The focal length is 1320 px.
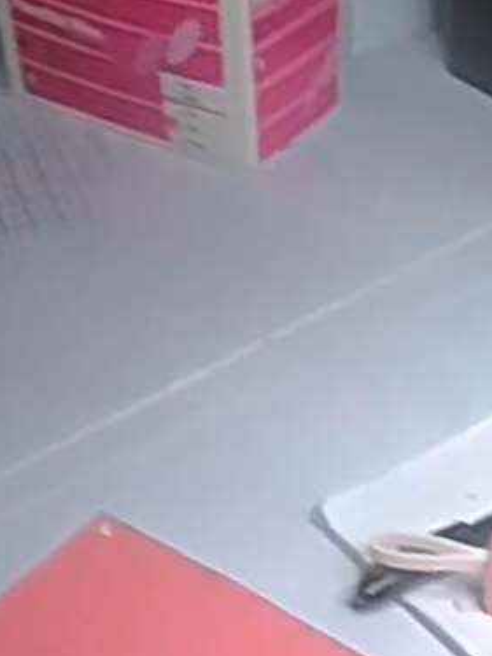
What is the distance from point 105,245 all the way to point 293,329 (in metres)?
0.105

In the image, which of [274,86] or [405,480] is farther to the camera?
[274,86]

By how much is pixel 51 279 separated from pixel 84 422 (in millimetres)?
90

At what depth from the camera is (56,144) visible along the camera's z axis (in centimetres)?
66.6

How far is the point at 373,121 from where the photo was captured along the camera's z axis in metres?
0.658

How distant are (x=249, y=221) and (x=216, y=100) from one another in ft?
0.202

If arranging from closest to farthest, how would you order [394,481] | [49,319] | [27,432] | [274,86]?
[394,481], [27,432], [49,319], [274,86]

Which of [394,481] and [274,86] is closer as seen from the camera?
[394,481]

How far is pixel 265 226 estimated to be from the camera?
60.4 cm

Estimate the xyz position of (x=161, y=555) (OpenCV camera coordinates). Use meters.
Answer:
(-0.028, 0.075, 0.428)

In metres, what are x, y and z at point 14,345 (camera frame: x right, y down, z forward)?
(-0.093, 0.007, 0.539)

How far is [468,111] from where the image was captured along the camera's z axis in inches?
26.00

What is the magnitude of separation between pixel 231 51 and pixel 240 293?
0.366ft

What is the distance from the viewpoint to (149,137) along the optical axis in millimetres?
656

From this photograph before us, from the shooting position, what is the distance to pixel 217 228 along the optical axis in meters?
0.604

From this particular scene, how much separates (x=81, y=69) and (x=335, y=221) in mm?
156

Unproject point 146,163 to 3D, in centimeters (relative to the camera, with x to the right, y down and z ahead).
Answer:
(-4.8, -7.9, 64.7)

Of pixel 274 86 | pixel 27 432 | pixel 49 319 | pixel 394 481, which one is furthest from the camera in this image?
pixel 274 86

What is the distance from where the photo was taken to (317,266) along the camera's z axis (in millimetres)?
579

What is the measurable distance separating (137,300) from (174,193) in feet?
0.270

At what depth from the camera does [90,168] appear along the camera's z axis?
25.46 inches

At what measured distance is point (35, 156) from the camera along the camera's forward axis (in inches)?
25.93

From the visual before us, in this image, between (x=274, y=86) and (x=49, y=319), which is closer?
(x=49, y=319)
